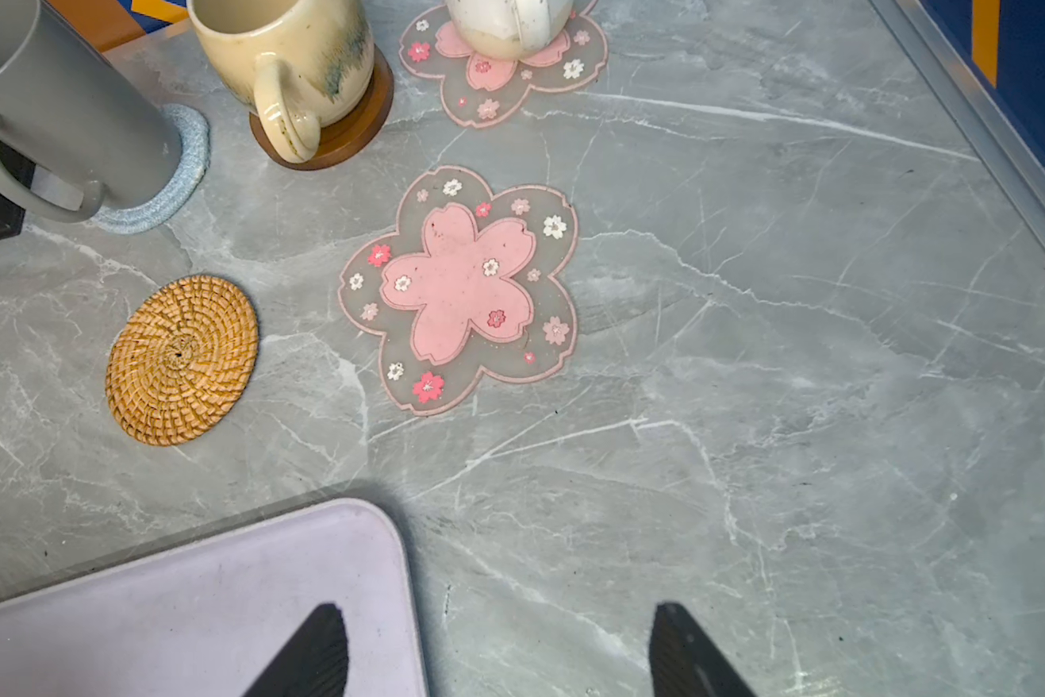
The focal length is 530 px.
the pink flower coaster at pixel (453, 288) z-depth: 33 centimeters
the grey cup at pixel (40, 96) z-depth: 31 centimeters
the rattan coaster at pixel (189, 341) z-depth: 35 centimeters
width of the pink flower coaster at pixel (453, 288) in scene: 15 centimeters
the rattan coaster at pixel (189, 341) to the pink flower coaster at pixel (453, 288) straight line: 18 centimeters
